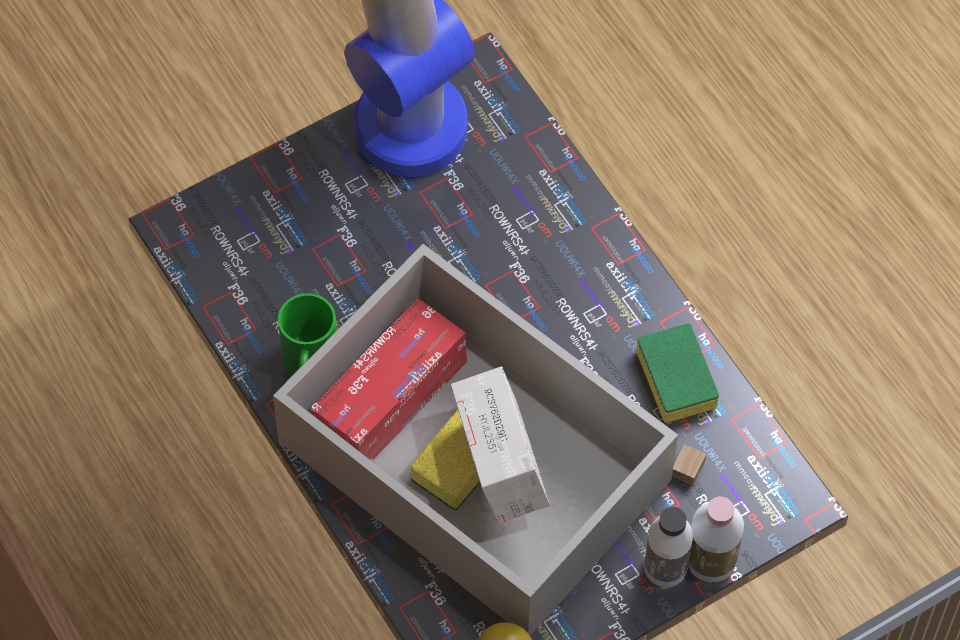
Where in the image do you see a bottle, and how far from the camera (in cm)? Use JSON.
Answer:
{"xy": [668, 548], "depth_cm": 339.2}

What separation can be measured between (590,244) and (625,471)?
0.306 metres

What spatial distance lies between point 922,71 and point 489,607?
1646 millimetres

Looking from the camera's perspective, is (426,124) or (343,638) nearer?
(426,124)

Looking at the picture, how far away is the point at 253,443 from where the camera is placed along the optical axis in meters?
4.467

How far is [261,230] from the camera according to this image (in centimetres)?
369.4

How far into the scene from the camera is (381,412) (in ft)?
11.465

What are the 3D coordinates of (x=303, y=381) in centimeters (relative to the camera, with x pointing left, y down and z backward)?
(20.1, 7.0, -347.5)

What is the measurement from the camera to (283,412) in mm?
3473

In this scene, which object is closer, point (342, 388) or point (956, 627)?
point (956, 627)

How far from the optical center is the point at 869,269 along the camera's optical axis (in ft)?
15.132

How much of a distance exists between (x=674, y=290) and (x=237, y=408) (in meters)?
1.036

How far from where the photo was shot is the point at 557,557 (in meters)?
3.364

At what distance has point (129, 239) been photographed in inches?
182.13

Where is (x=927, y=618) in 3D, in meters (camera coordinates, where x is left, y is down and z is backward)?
(-0.422, 0.281, -2.873)

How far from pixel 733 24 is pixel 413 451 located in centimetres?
148.8

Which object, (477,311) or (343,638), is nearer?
(477,311)

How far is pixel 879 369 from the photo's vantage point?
453.3 cm
